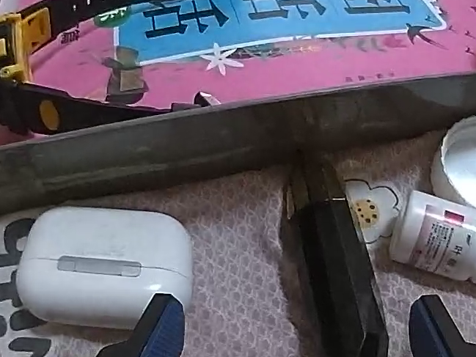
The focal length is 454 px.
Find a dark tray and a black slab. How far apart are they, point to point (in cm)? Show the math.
Dark tray: at (279, 123), depth: about 15.3 cm
Black slab: at (335, 269), depth: about 14.0 cm
Difference in the image plane: about 5.1 cm
Depth difference = 15.3 - 14.0 = 1.3 cm
Straight-line distance = sqrt(difference in the image plane^2 + depth difference^2) = sqrt(5.1^2 + 1.3^2) = 5.3 cm
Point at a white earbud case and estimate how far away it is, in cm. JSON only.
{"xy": [104, 262], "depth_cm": 13.0}
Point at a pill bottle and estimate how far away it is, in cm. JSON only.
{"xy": [455, 244], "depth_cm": 15.0}
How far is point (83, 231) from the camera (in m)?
0.135
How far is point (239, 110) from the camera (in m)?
0.140
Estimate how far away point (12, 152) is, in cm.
12.2
